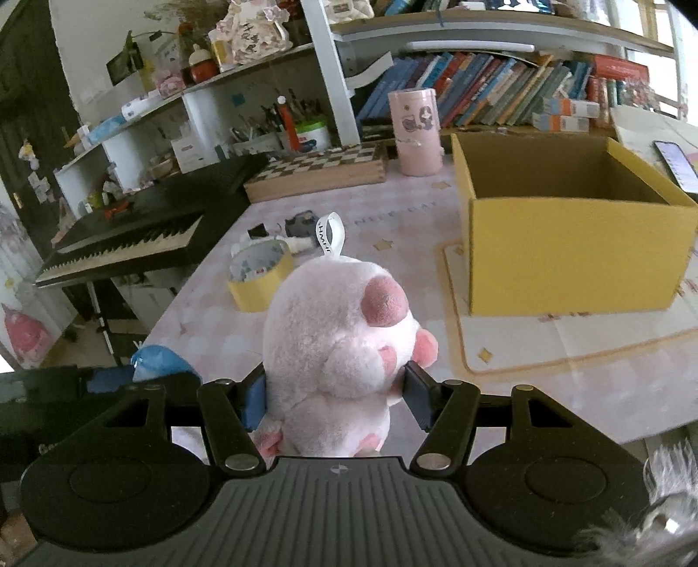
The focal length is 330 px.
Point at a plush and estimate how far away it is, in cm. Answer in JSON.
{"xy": [343, 331], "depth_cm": 10.9}
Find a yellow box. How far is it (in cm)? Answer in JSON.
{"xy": [570, 225], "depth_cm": 19.4}
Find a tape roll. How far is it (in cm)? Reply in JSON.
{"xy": [253, 292], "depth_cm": 34.9}
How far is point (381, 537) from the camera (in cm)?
3.9
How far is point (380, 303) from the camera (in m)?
0.104
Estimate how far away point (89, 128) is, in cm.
84.1
